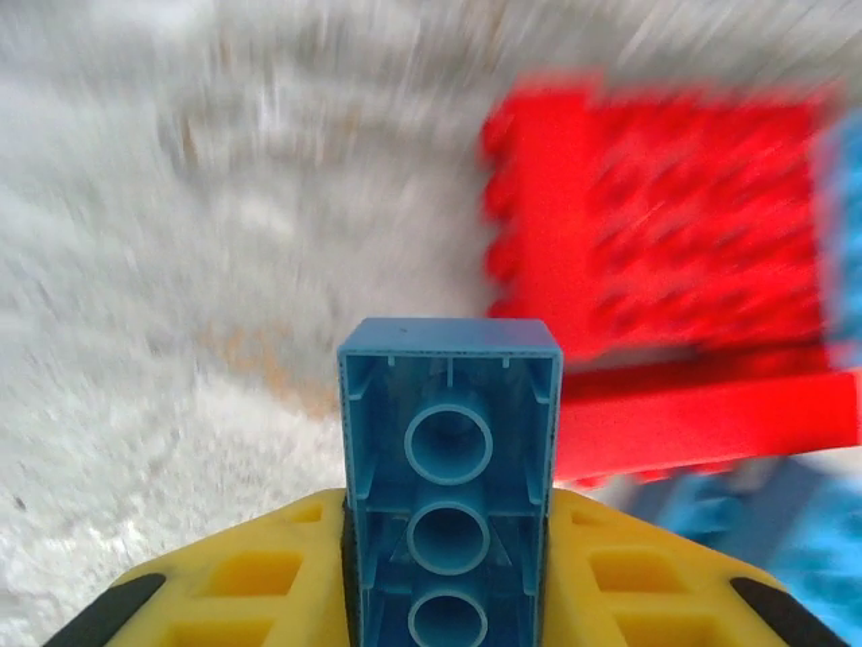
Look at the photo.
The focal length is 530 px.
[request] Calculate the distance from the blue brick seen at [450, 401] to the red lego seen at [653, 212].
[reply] They're about 0.083 metres apart.
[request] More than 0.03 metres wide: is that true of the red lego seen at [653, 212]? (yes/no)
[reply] Yes
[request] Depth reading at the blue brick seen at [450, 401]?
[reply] About 0.079 metres.
